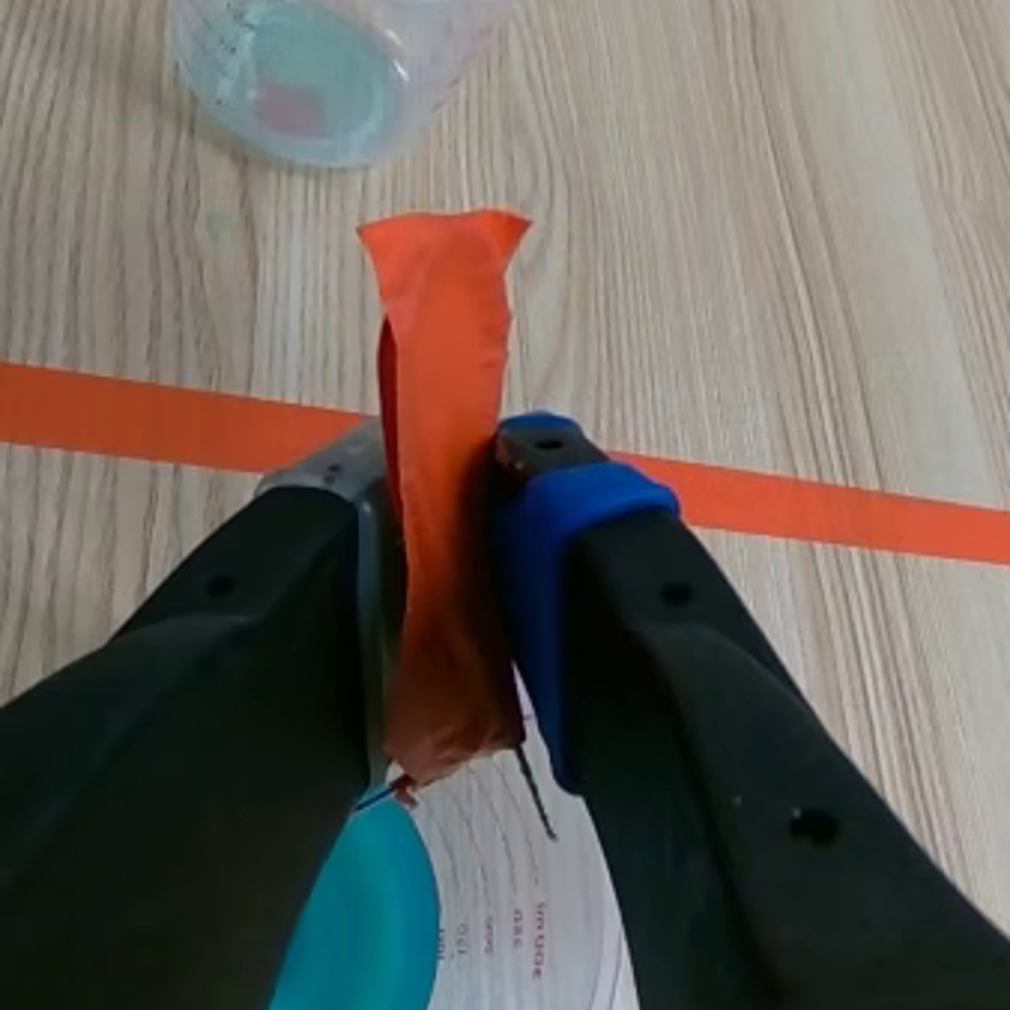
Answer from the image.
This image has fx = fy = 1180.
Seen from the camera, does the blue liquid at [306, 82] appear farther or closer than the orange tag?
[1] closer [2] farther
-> 2
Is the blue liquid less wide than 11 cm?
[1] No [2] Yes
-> 2
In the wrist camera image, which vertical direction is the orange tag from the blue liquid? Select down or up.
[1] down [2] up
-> 1
